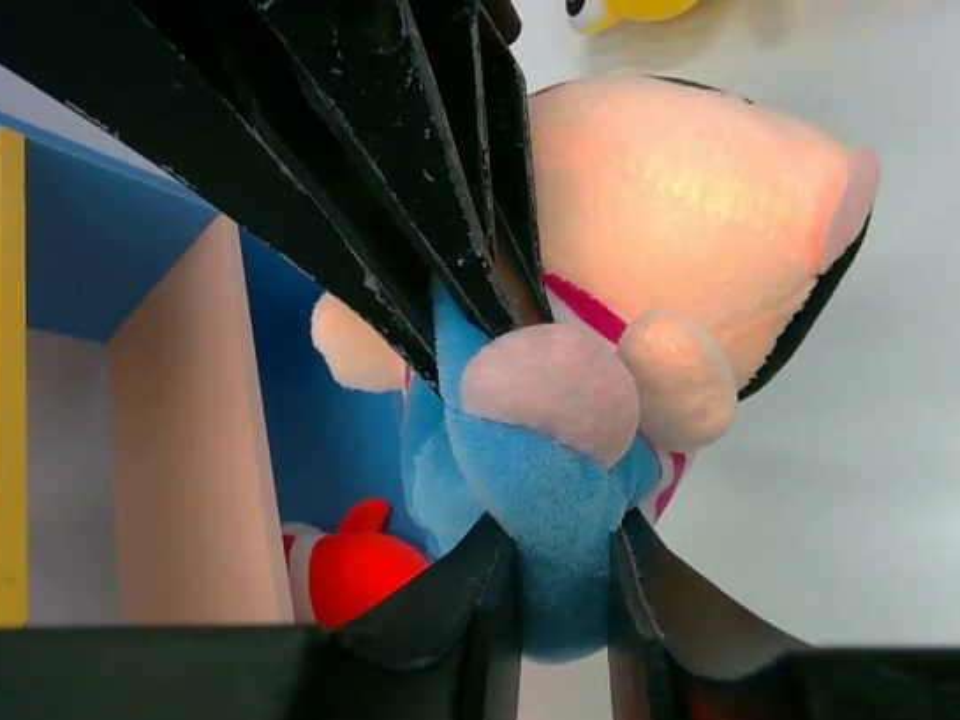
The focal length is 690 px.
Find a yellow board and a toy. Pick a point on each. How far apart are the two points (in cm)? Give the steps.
Yellow board: pixel (13, 567), depth ≈ 30.8 cm
Toy: pixel (701, 238), depth ≈ 14.8 cm
Difference in the image plane ≈ 29.8 cm
Depth difference = 30.8 − 14.8 = 16.0 cm
Distance = √(difference in the image plane² + depth difference²) = √(29.8² + 16.0²) = 33.8 cm
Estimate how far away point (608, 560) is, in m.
0.117
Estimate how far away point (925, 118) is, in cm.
35.7
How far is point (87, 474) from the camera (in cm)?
58.8
